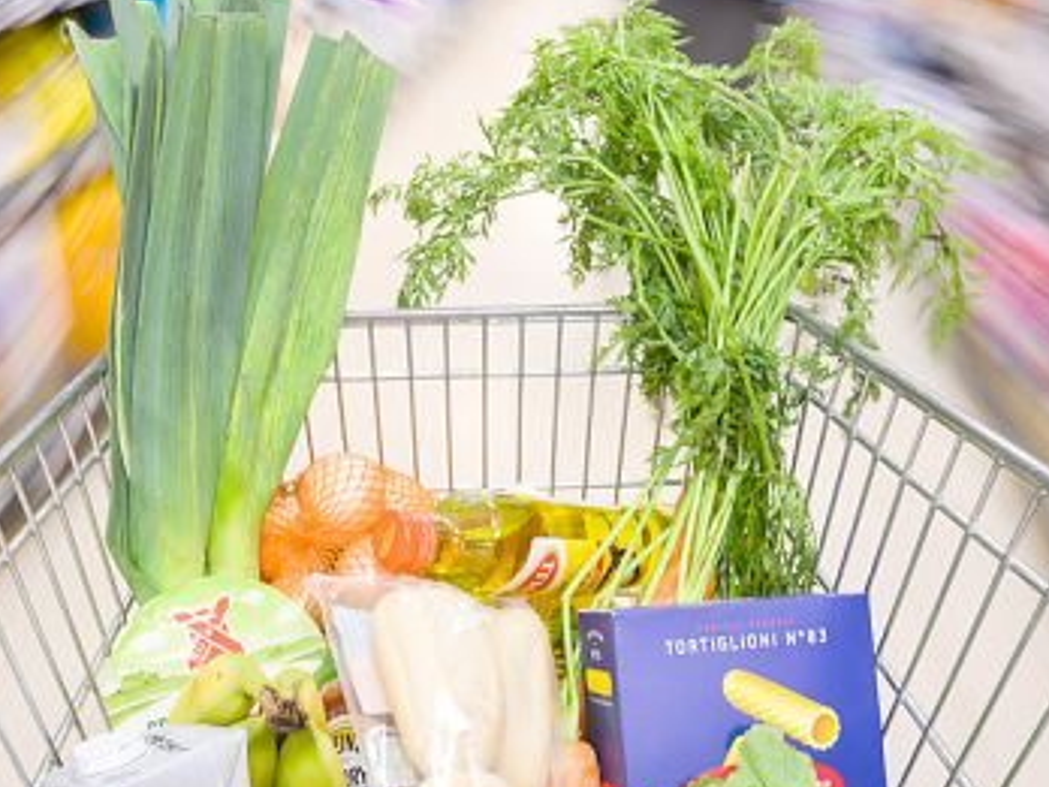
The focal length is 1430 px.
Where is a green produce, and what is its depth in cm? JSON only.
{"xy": [224, 263], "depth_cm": 77.2}
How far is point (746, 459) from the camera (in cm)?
72.2
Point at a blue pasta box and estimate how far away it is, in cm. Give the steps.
Pixel: (737, 689)
Edge pixels: (580, 679), (875, 713)
Size in the image = √((875 − 580)² + (713 − 679)²) = 297 px
Real size ≈ 13.0 cm
Distance from the camera = focal length × real size ÷ size in the image = 1430 × 13.0 ÷ 297 = 62.6 cm
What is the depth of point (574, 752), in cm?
66.1
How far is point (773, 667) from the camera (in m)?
0.628
